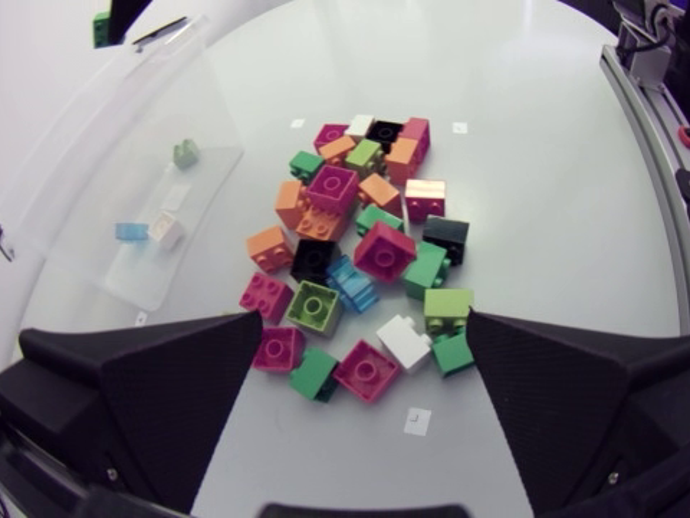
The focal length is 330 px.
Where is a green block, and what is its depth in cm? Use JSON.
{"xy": [314, 310], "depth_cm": 23.6}
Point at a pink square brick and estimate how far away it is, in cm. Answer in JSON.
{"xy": [384, 252], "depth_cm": 21.8}
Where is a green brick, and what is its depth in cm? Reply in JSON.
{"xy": [426, 272], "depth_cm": 21.4}
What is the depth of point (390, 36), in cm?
48.5
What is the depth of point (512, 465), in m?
0.16
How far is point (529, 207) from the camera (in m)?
0.26
